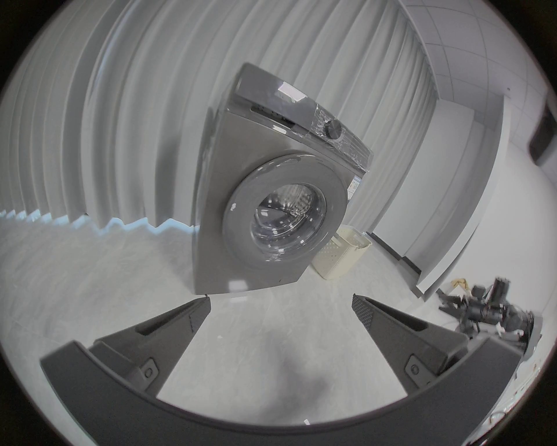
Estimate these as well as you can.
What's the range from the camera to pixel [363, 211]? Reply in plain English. The picture puts pixel [363, 211] at a depth of 1906 mm.
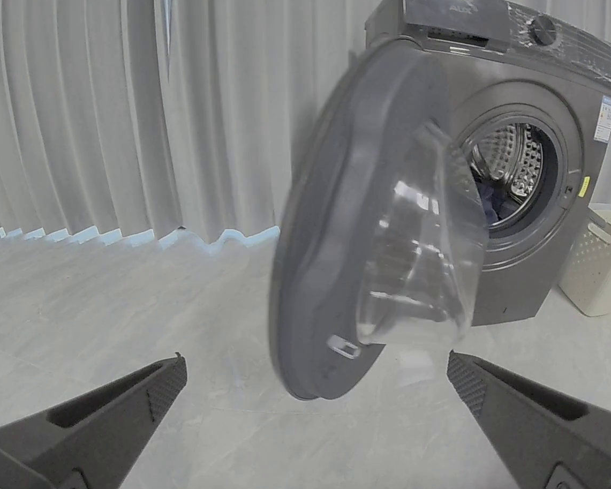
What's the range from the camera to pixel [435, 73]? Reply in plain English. The picture puts pixel [435, 73] at a depth of 231 mm.
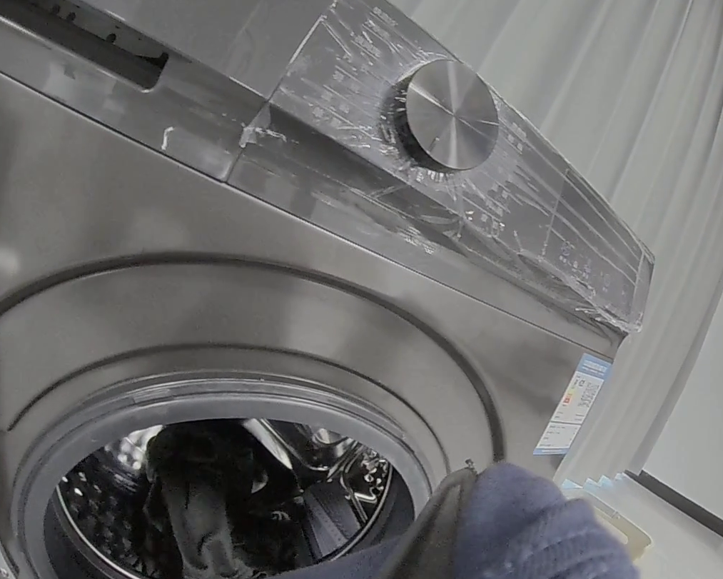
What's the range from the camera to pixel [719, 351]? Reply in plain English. The picture puts pixel [719, 351] at a depth of 1526 mm.
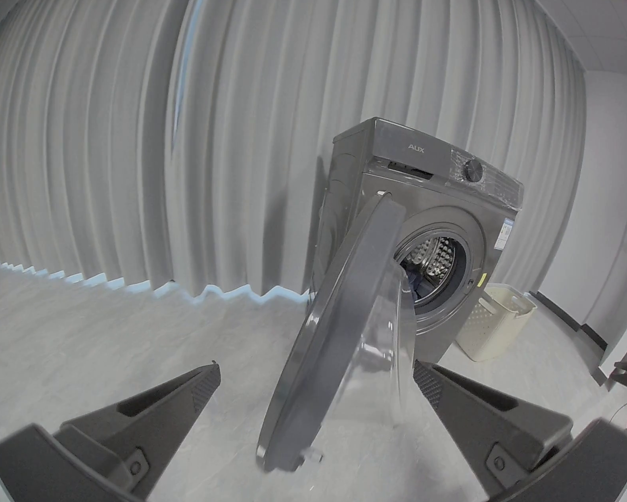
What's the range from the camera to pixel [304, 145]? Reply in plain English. The picture puts pixel [304, 145] at a depth of 866 mm.
